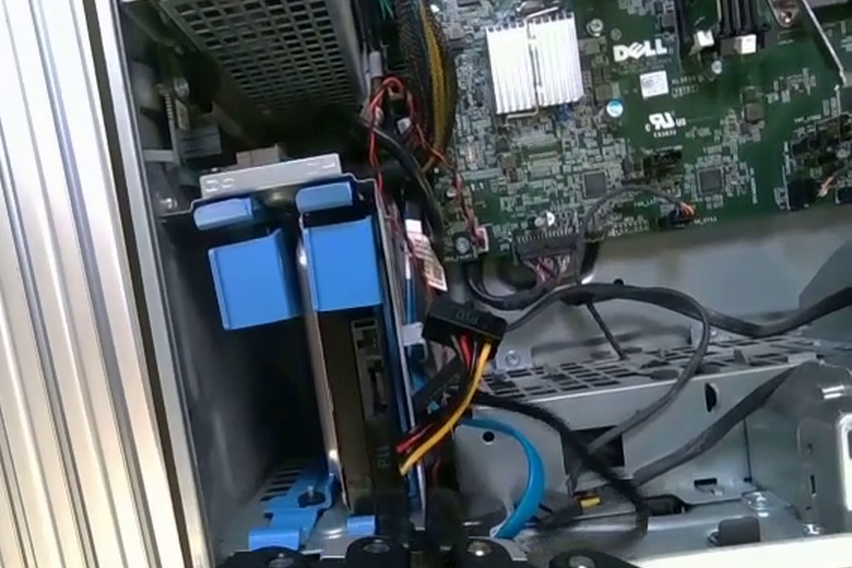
Query: Which is nearer to the camera, would you say: the silver heatsink at (537, 65) or the black connector at (450, 320)? Answer in a sentence.
Result: Comparing the silver heatsink at (537, 65) and the black connector at (450, 320), the smaller distance from the camera belongs to the black connector.
Query: Looking at the picture, what's the actual width of the silver heatsink at (537, 65)? Measure in millimetres. Tell me briefly.
Result: The silver heatsink at (537, 65) measures 43 mm across.
Query: how far away is the motherboard at (687, 87) from the camera in this shot
Measure in millimetres. Answer in a sentence.
Result: From the viewpoint of this photo, the motherboard at (687, 87) is 303 mm away.
